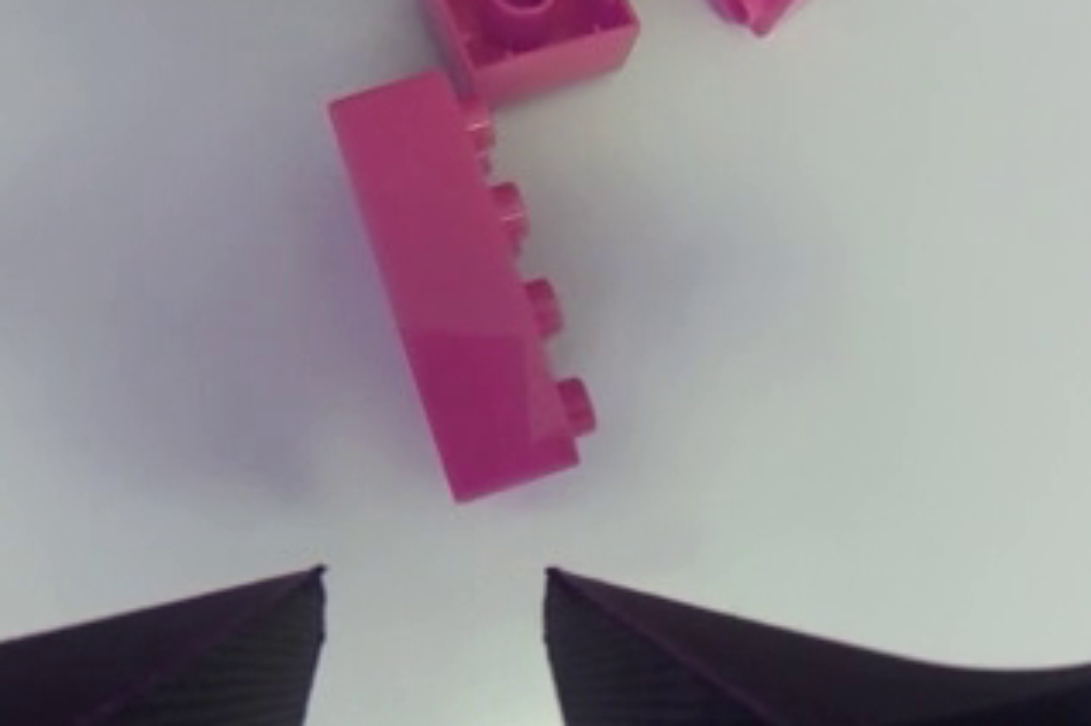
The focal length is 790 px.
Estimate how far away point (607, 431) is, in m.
0.142
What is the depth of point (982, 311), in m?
0.141
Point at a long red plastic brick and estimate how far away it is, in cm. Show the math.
Pixel: (449, 221)
Edges: (401, 79), (530, 479)
Size in pixels = √((530 - 401)² + (479 - 79)²) = 420 px
True size ≈ 6.3 cm
Distance = focal length × true size / size in pixels = 790 × 6.3 / 420 = 11.8 cm
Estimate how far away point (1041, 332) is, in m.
0.140
